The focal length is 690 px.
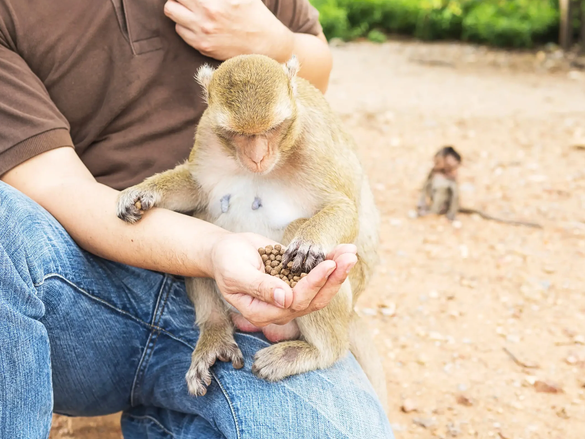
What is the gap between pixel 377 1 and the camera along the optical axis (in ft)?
41.8

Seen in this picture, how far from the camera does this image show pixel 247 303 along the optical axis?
1816 millimetres

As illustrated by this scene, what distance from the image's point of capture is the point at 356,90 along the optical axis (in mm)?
7949

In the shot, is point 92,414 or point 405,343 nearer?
point 92,414

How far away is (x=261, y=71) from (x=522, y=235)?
9.54 feet

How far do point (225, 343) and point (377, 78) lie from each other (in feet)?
23.3

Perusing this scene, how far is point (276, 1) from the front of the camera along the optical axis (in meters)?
2.51

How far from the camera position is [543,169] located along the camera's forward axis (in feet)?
17.7

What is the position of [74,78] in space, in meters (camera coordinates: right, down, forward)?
(-0.67, -0.43, 2.13)

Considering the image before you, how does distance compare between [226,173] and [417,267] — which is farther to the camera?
[417,267]

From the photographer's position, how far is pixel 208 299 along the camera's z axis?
217 cm

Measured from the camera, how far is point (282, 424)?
1855 millimetres

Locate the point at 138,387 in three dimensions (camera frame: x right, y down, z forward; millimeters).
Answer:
(-481, 523, 2161)

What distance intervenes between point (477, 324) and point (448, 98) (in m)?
4.68

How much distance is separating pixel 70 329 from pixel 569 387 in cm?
203

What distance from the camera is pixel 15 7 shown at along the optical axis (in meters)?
2.05

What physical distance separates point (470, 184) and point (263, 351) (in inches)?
141

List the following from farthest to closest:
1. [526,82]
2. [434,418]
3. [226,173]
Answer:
[526,82]
[434,418]
[226,173]

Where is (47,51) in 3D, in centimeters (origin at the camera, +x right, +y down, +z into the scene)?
(-74, -51, 210)

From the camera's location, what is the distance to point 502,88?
8.05m

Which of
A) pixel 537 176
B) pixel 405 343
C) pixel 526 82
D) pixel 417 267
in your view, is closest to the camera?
pixel 405 343

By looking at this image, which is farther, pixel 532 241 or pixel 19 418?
pixel 532 241

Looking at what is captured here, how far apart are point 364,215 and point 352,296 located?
0.30 metres
